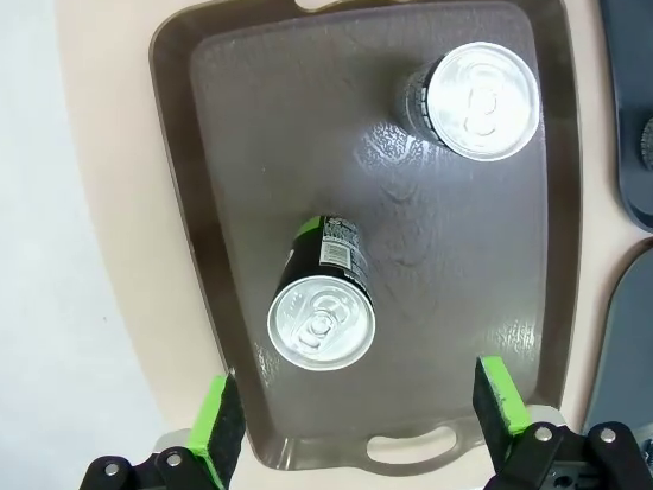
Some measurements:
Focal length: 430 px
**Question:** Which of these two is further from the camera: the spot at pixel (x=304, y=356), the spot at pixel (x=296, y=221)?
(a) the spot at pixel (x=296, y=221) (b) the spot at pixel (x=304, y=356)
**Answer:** (a)

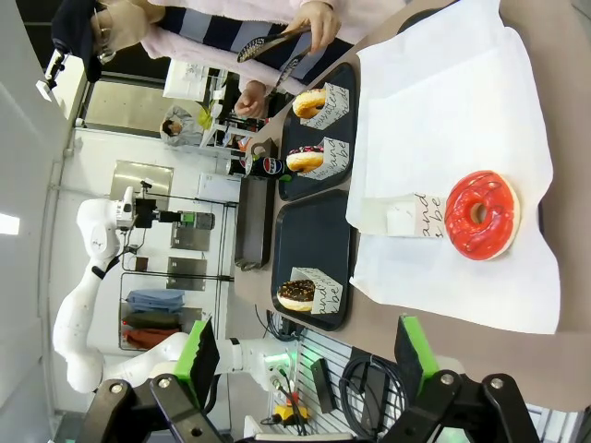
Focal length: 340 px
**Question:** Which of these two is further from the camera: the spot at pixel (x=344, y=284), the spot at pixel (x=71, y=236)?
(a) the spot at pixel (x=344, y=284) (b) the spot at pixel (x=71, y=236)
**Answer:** (b)

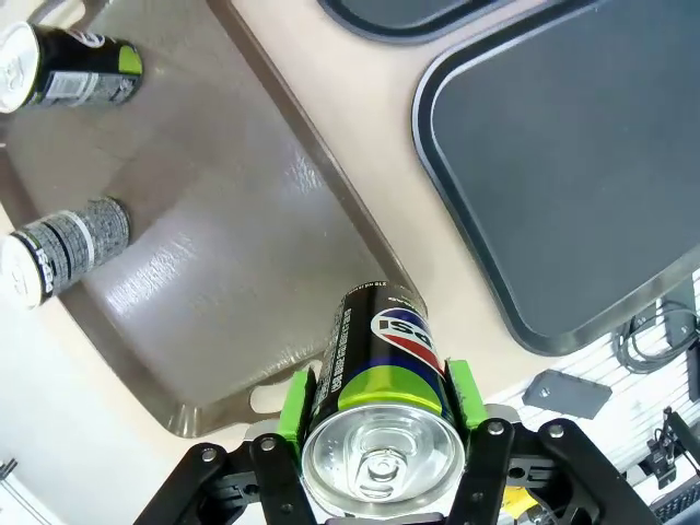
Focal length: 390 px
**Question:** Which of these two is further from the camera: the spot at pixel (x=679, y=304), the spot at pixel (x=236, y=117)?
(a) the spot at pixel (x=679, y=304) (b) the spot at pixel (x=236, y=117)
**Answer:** (a)

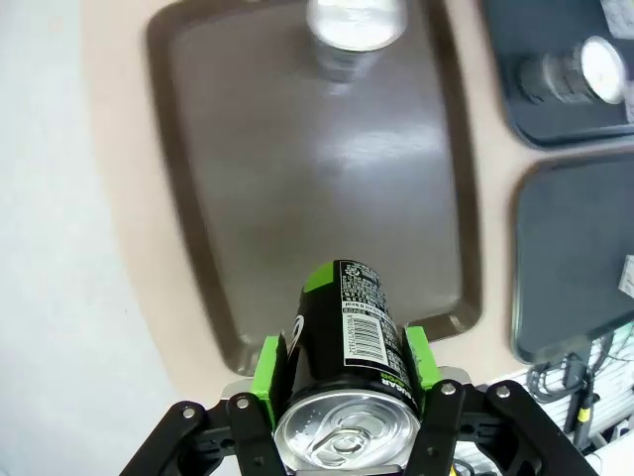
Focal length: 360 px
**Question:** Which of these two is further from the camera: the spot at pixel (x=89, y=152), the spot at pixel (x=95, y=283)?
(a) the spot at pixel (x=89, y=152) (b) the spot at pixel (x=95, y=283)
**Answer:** (b)

